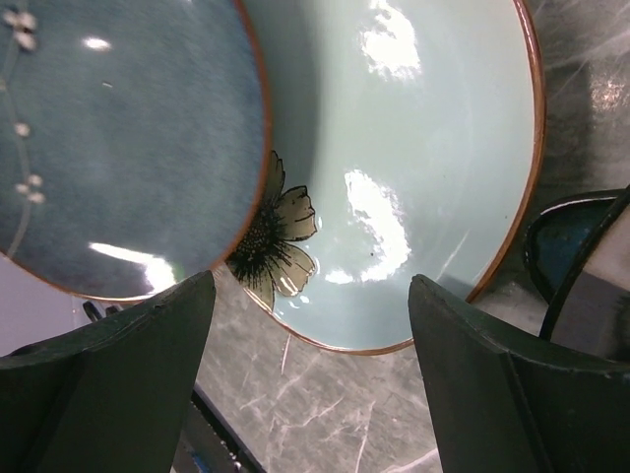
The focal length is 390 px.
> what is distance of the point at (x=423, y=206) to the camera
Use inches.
6.4 in.
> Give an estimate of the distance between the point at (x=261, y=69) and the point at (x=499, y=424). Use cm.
16.9 cm.
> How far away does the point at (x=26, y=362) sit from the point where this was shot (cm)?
6.3 cm.
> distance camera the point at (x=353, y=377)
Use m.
0.239 m.
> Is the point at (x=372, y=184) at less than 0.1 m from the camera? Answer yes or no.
No.
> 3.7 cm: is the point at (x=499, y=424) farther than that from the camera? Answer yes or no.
Yes.
